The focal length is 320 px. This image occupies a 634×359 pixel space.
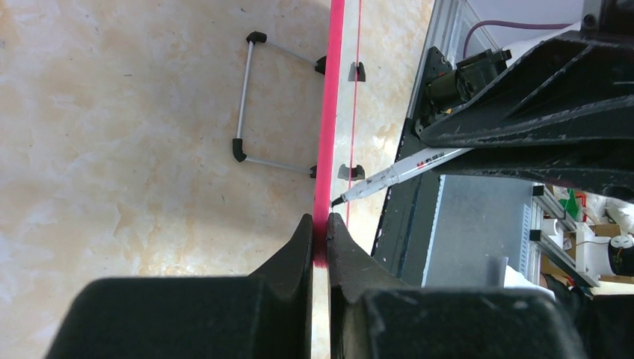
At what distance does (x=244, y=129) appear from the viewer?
36.1 cm

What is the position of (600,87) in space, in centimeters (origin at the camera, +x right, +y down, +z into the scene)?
(11.9, -4.0, 13.6)

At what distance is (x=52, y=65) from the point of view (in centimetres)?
26.2

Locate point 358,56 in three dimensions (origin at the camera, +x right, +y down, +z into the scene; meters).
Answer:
(0.055, -0.189, 0.495)

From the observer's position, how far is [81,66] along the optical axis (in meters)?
0.274

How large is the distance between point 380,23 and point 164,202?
0.443 meters

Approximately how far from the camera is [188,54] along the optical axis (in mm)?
332

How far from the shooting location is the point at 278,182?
38.1cm

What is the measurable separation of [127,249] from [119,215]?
0.031 m

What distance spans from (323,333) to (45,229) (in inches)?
10.19

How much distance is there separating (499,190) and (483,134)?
2.197 feet

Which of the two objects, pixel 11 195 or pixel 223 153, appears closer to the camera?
pixel 11 195

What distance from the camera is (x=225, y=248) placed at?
33.3 centimetres

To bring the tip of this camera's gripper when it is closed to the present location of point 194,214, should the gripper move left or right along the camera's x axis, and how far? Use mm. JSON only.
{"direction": "left", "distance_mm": 126}

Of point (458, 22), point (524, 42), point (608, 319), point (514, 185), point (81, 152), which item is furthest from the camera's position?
point (608, 319)

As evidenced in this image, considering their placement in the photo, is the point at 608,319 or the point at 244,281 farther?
the point at 608,319

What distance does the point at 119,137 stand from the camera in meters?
0.285

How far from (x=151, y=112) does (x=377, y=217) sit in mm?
324

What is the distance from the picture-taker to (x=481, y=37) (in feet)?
2.516

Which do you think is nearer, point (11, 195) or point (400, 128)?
point (11, 195)

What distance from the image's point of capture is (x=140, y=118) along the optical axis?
298mm

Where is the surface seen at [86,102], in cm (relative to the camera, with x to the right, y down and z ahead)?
(-20.2, -6.6, 27.3)

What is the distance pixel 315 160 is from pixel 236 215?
0.127 metres

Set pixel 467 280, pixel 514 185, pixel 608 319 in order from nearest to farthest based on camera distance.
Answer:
1. pixel 467 280
2. pixel 514 185
3. pixel 608 319

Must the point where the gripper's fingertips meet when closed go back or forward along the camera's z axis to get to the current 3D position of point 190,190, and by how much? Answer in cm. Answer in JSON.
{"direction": "forward", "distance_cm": 16.9}

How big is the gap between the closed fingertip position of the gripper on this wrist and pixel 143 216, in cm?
21.5

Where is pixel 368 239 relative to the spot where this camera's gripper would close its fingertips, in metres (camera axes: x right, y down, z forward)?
(0.066, 0.067, 0.315)
